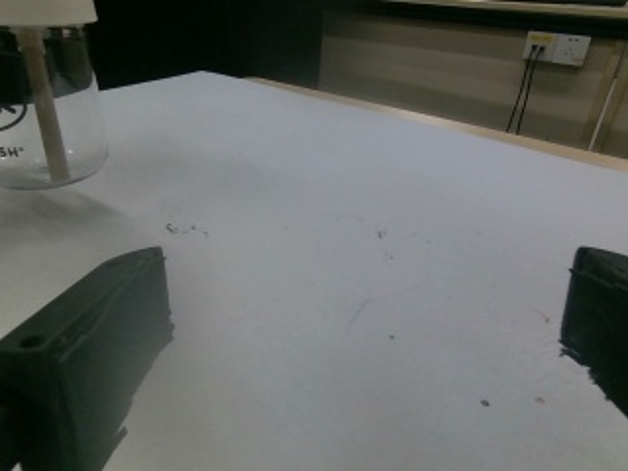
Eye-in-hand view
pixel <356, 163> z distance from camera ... 14.2 in
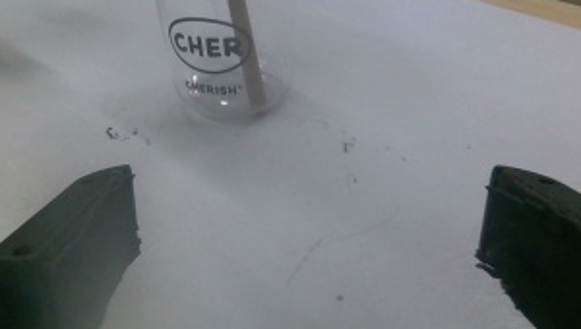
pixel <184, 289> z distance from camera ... 6.4 in
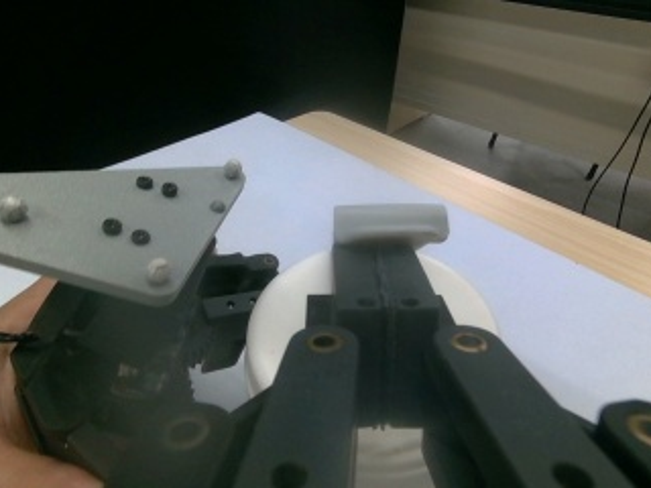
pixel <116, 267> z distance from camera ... 4.0 in
